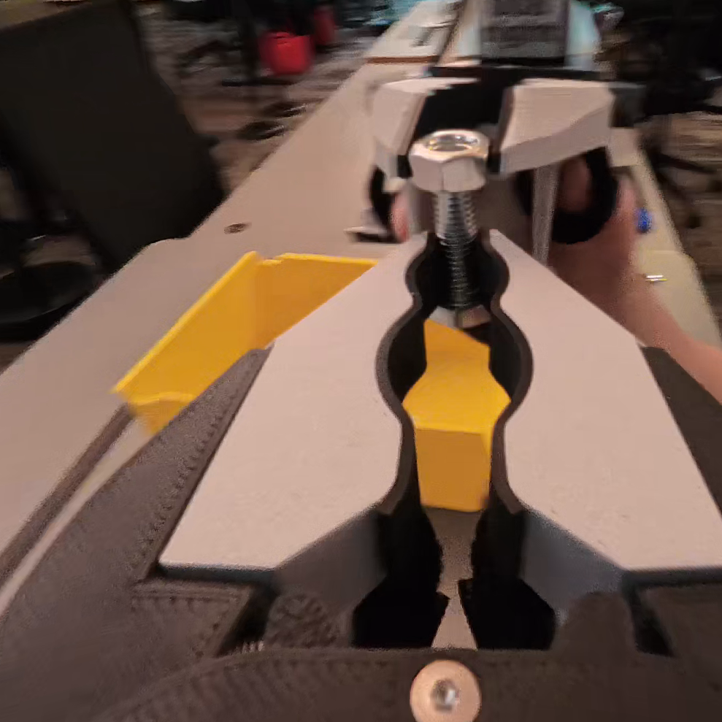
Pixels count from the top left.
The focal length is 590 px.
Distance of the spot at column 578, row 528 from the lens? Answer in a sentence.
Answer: The distance from the camera to the spot at column 578, row 528 is 6.7 cm.
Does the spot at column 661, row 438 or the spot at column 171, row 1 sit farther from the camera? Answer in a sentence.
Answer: Measured from the camera, the farther of the spot at column 661, row 438 and the spot at column 171, row 1 is the spot at column 171, row 1.
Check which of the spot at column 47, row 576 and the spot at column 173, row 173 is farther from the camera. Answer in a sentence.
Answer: Of the spot at column 47, row 576 and the spot at column 173, row 173, the more remote from the camera is the spot at column 173, row 173.
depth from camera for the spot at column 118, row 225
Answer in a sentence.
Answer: Seen from the camera, the spot at column 118, row 225 lies at a depth of 101.8 cm.
